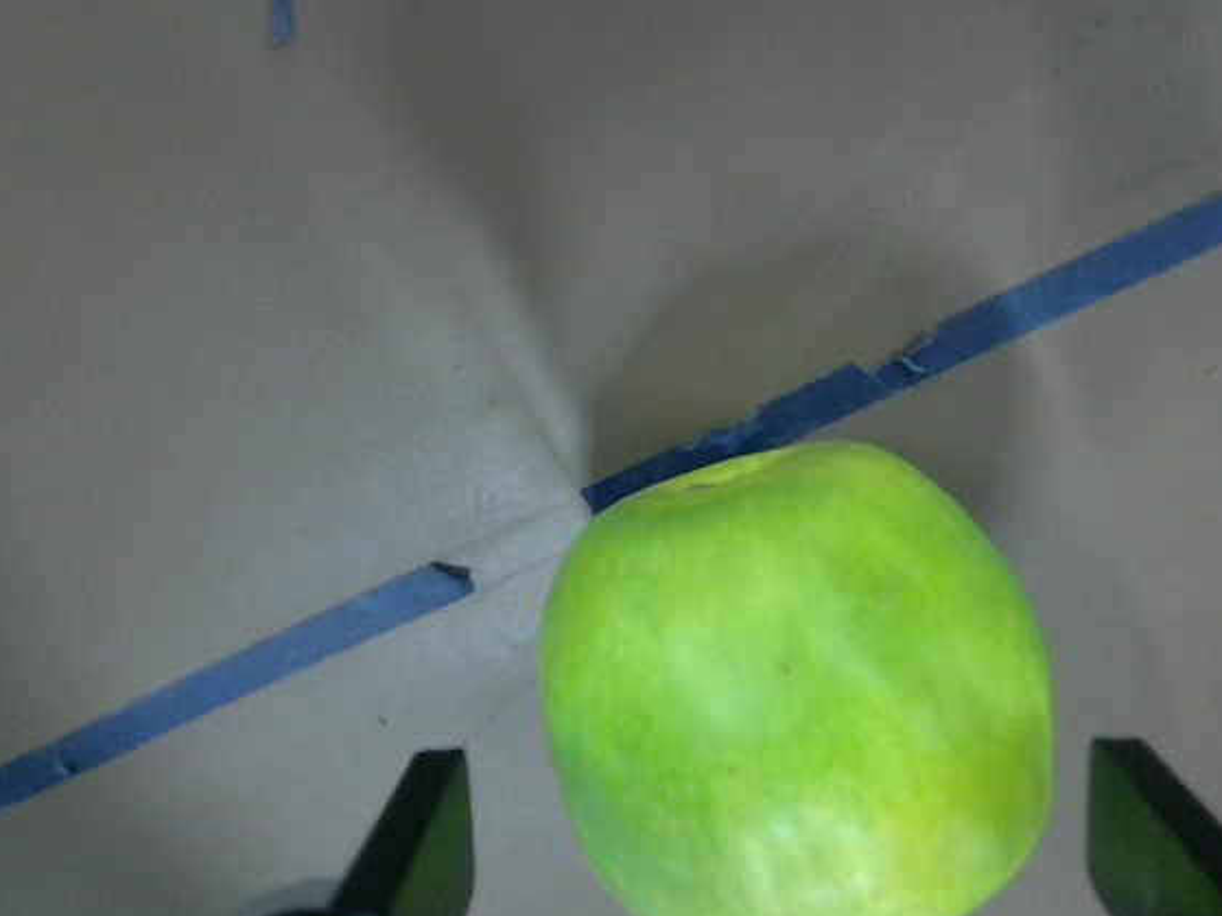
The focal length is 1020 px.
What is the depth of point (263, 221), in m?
0.175
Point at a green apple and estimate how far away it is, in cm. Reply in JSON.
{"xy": [792, 663], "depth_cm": 13.8}
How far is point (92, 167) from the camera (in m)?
0.170
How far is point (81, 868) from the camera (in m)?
0.234
